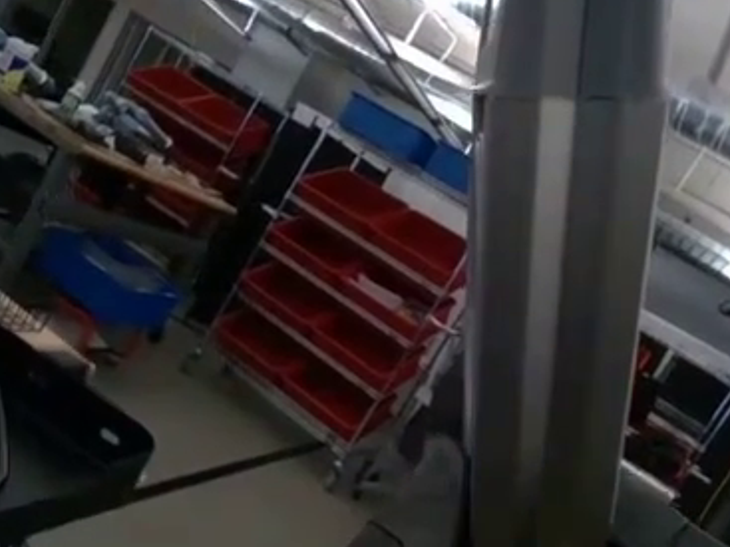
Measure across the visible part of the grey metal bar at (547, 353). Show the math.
Real size ≈ 1.8 cm
Endpoints: (465, 347), (634, 360)
Size in the image = √((634 − 465)² + (360 − 347)²) = 169 px
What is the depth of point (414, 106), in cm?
417.1
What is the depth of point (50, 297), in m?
3.216
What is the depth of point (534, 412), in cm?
7.0
